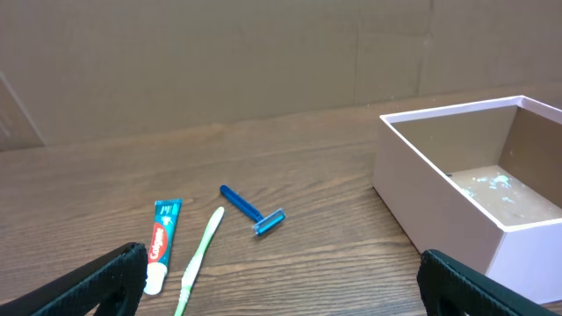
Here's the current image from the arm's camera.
To drag the toothpaste tube away from the centre of the photo, which way should it be pulled, left or right?
Left
With the picture turned half a revolution, where would the toothpaste tube lie relative to the gripper, right or left?
Right
